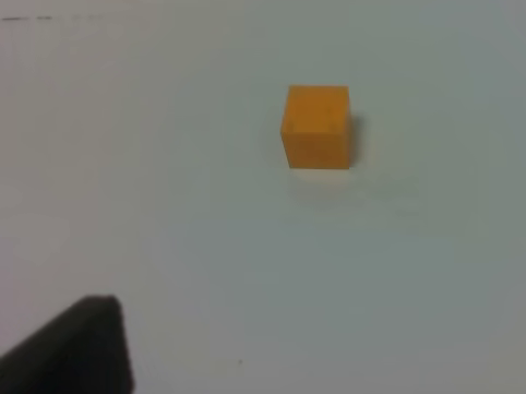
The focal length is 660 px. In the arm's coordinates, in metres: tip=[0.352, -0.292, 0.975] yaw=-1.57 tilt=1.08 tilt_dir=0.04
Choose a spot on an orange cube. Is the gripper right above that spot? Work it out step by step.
Orange cube: pixel (318, 123)
Spot straight below the gripper: below the image
Offset right in the image ≈ -0.034 m
Offset up in the image ≈ 0.223 m
Image right, in the arm's axes = (cos(yaw), sin(yaw)) = (cos(-1.57), sin(-1.57)) = (0.001, -1.000)
Image up, in the arm's axes = (-sin(yaw), cos(yaw)) = (1.000, 0.001)
Move = offset right × image right + offset up × image up = -0.034 × (0.001, -1.000) + 0.223 × (1.000, 0.001) = (0.223, 0.034) m
Target = tip + move = (0.352, -0.292) + (0.223, 0.034) = (0.575, -0.258) m
Length of the move = √(0.223² + 0.034²) = 0.226 m
Lined up (within 0.02 m)? 0.226 ≥ 0.02, so no
